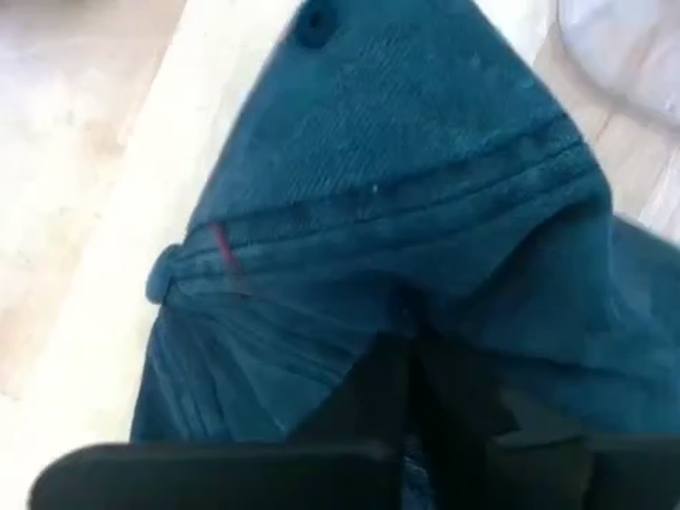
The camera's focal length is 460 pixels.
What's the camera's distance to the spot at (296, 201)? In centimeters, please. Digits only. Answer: 8.9
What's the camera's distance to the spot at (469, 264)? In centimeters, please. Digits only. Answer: 8.9
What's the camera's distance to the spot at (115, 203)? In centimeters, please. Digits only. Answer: 14.1
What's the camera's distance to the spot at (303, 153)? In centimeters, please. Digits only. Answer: 8.9
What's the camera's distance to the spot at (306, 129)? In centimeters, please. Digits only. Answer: 8.9
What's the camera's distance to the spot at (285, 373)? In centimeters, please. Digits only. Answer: 10.7
